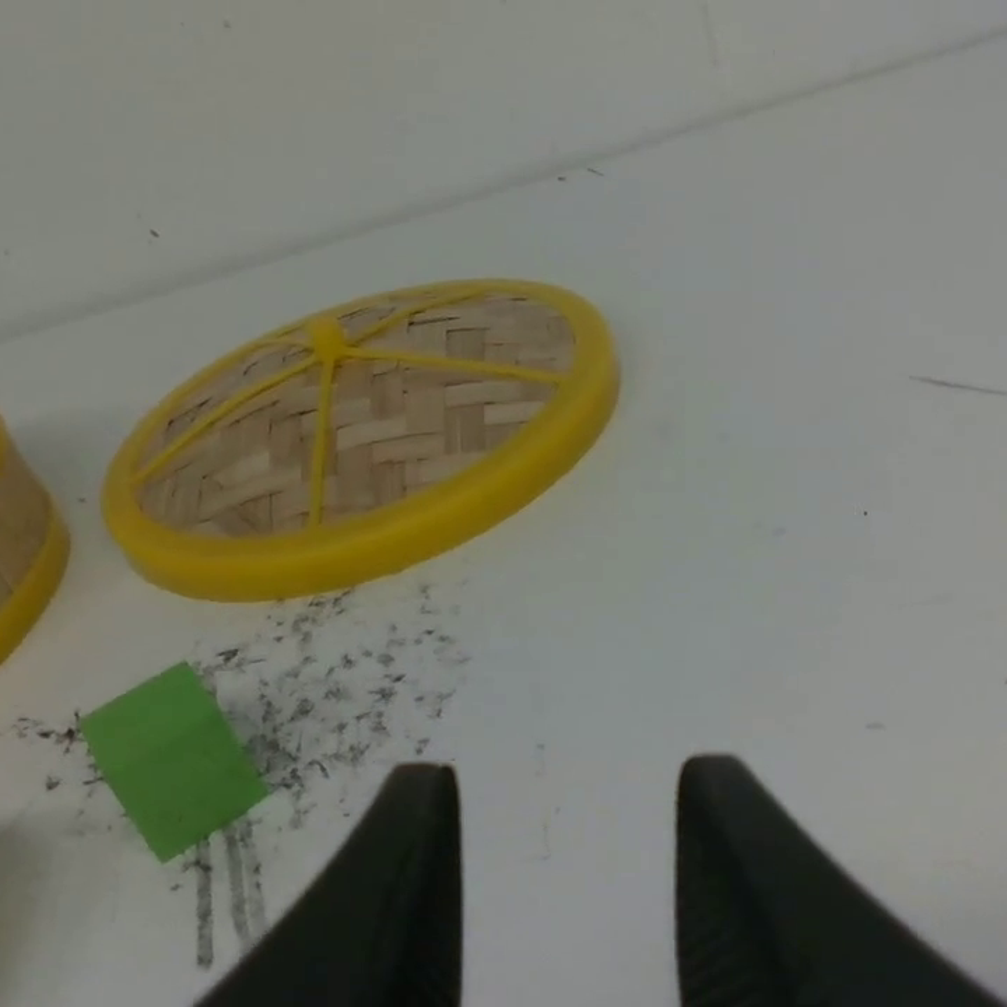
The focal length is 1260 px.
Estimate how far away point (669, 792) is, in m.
0.33
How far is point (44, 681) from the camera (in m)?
0.45
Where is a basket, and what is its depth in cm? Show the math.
Pixel: (381, 428)
Opposite edges: (115, 539), (608, 341)
Span in the image = √((608 - 115)² + (539 - 341)²) = 531 px
Physical span ≈ 20.9 cm
Depth = focal length × physical span / span in the image = 1260 × 20.9 / 531 = 49.6 cm
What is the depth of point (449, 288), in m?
0.59
